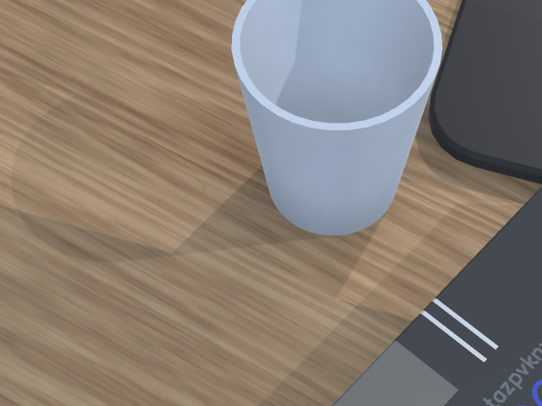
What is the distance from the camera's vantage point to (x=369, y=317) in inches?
24.66

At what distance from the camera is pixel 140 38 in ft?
2.286

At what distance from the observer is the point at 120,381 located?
0.614m

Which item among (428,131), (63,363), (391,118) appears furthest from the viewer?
(428,131)

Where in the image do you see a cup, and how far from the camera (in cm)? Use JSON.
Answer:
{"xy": [335, 85], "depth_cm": 64.7}

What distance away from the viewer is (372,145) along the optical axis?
57.3 cm

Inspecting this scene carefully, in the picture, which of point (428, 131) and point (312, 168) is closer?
point (312, 168)

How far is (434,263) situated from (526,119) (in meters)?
0.075

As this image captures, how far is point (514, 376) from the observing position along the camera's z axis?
0.544 m

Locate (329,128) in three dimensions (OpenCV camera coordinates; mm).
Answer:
(21, -26, 557)

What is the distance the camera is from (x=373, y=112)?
65.0 centimetres

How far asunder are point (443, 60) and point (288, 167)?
0.115m

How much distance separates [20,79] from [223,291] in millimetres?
136

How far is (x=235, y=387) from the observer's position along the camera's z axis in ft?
2.009

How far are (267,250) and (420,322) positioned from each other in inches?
4.13

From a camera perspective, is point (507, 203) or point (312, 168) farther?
point (507, 203)

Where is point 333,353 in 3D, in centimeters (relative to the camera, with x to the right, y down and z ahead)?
(2.4, 5.8, 61.9)

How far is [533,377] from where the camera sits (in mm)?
544
